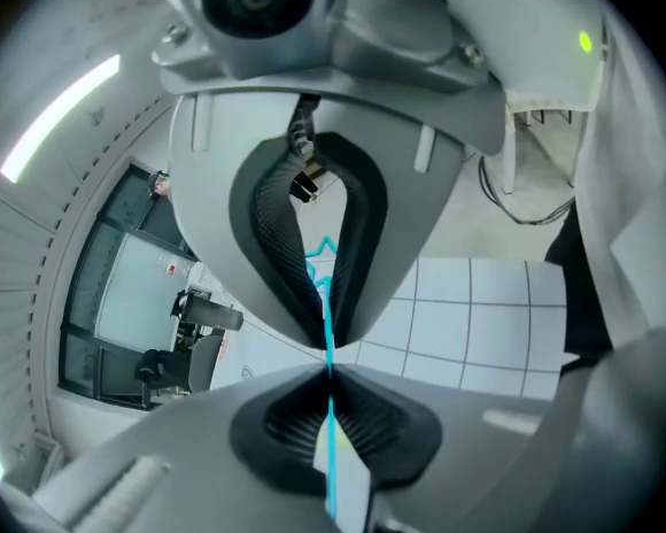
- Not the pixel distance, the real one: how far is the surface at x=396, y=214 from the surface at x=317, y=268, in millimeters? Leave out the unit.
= 285
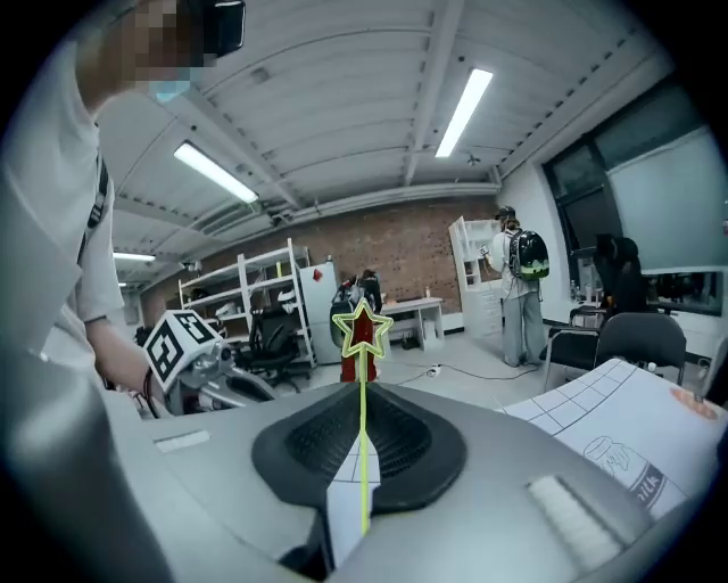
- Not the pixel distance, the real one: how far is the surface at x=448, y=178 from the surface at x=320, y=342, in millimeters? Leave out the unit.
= 3735
